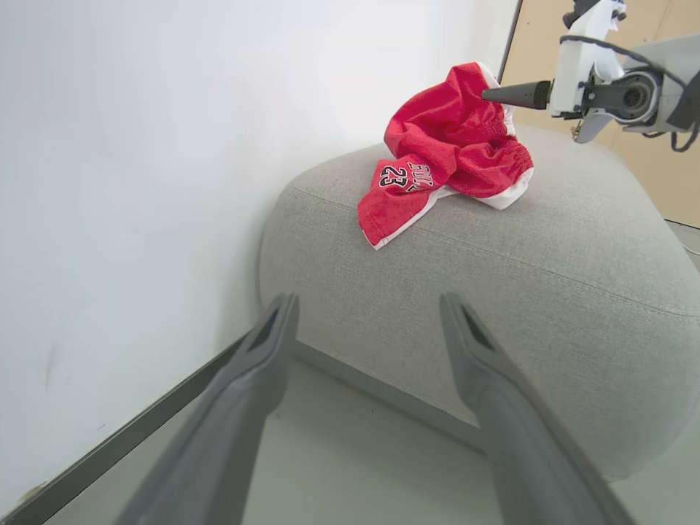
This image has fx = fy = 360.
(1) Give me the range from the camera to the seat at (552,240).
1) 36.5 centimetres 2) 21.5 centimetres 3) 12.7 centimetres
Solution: 1)
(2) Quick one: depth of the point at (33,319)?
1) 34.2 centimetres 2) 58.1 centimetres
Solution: 1)
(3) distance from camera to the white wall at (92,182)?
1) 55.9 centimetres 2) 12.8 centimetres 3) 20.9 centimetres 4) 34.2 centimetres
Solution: 4)
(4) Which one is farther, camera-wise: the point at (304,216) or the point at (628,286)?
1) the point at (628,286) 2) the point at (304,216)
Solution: 2)
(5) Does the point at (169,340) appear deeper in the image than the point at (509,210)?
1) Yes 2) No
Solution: 1)
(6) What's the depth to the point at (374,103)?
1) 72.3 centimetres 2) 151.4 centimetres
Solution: 1)
